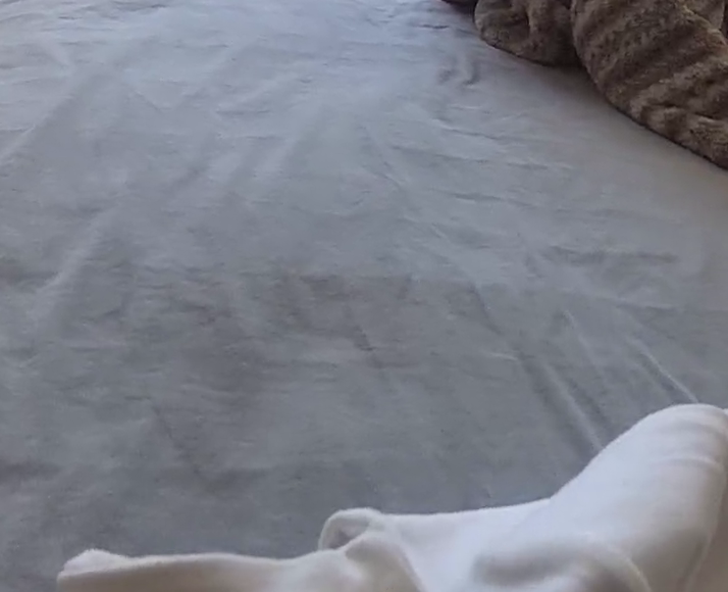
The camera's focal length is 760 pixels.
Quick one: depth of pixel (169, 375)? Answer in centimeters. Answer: 29.0 cm
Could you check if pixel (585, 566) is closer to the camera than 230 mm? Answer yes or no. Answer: yes
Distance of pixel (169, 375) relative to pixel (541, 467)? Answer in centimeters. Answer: 14.7 cm
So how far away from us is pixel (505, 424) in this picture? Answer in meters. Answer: 0.293 m
